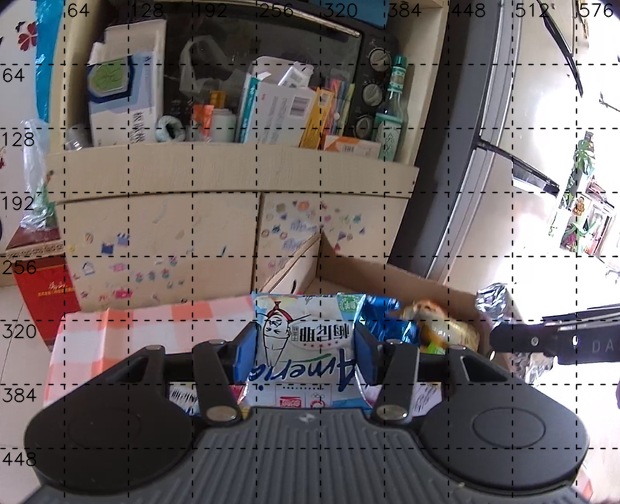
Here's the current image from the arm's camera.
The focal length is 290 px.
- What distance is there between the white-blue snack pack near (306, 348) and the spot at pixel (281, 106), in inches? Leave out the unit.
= 11.1
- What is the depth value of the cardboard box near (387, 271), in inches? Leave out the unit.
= 16.1
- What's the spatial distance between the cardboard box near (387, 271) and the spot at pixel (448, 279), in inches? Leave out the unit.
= 6.7
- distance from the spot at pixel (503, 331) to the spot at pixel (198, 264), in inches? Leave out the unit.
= 13.7
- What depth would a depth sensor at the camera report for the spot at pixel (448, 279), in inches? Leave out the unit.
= 19.4
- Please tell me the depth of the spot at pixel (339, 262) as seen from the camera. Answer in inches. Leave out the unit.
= 17.1
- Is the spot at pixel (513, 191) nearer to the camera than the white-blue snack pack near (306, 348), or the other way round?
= white-blue snack pack near (306, 348)
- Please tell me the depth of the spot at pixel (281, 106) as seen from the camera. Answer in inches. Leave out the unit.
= 12.0
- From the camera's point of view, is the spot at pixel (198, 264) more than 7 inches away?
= yes
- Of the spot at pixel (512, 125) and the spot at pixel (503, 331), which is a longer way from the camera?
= spot at pixel (512, 125)
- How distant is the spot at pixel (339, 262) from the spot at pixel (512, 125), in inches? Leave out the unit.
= 15.0
